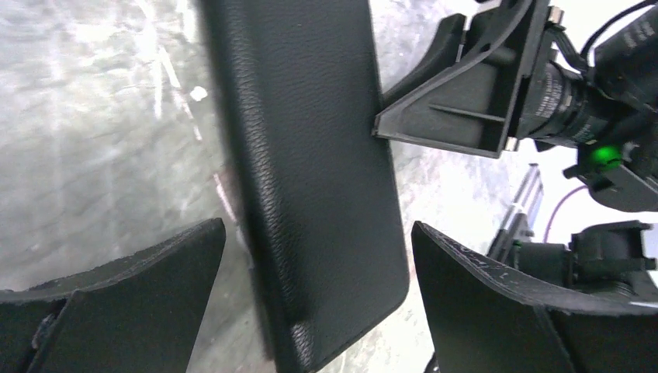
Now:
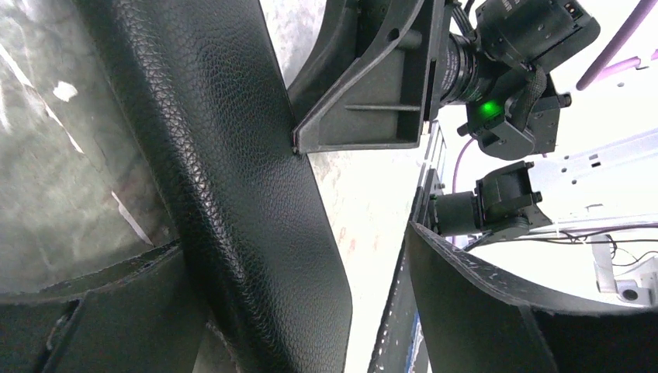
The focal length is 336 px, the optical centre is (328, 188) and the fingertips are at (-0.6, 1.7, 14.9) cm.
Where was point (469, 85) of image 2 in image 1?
[576, 120]
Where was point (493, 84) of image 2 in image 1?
[611, 127]
